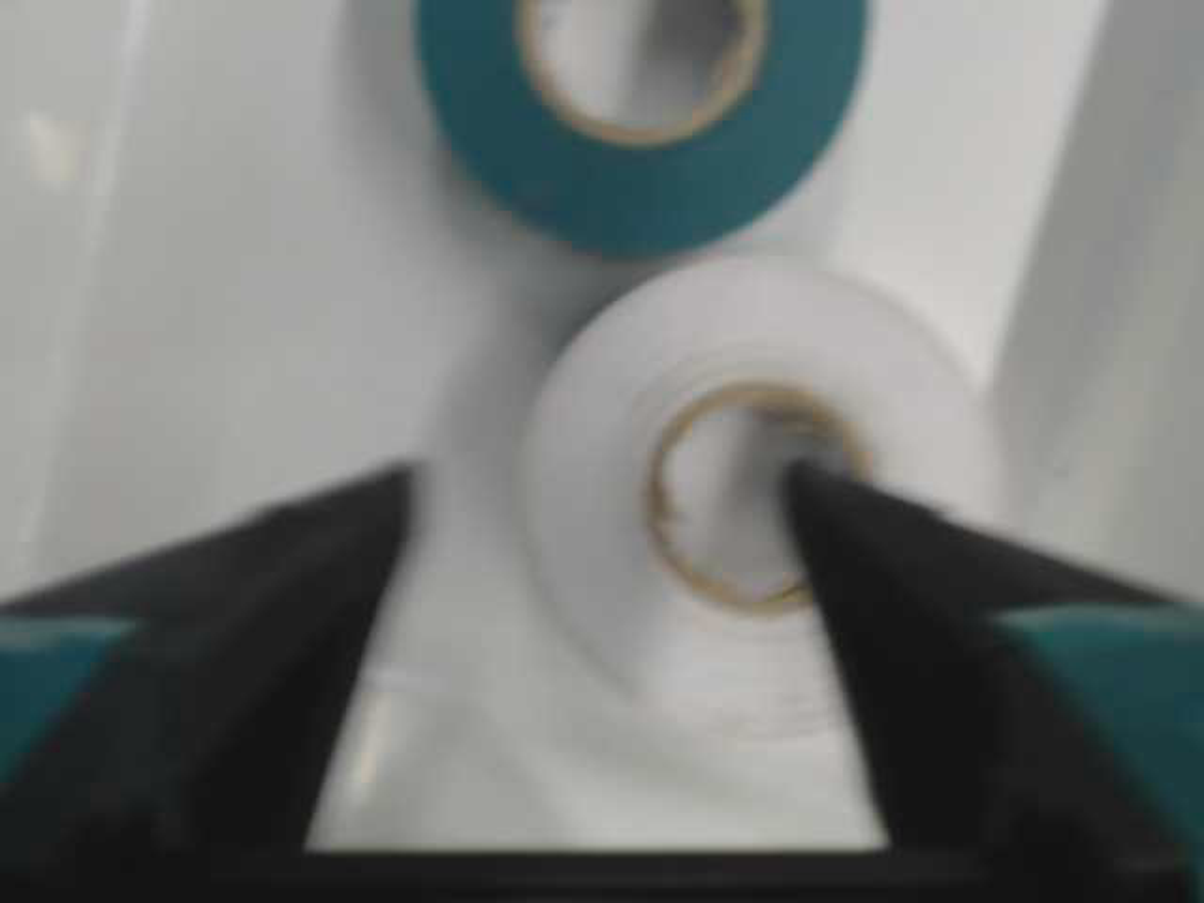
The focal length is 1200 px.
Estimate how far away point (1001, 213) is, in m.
0.21
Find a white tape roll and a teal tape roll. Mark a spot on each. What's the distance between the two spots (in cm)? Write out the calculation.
White tape roll: pixel (734, 358), depth: about 19.4 cm
Teal tape roll: pixel (608, 196), depth: about 19.0 cm
Offset in the image plane: about 3.3 cm
Depth offset = 19.4 - 19.0 = 0.4 cm
Distance = sqrt(offset in the image plane^2 + depth offset^2) = sqrt(3.3^2 + 0.4^2) = 3.3 cm
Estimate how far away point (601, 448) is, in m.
0.20
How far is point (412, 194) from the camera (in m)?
0.21
